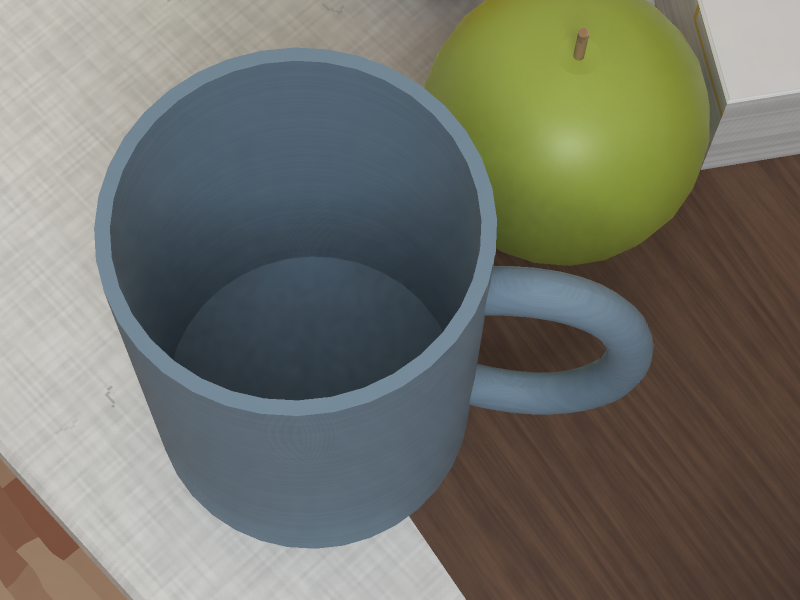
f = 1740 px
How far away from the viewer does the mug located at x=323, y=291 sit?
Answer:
43.5 centimetres
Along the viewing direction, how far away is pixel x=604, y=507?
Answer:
42.0 centimetres
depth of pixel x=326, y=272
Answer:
43.7 centimetres
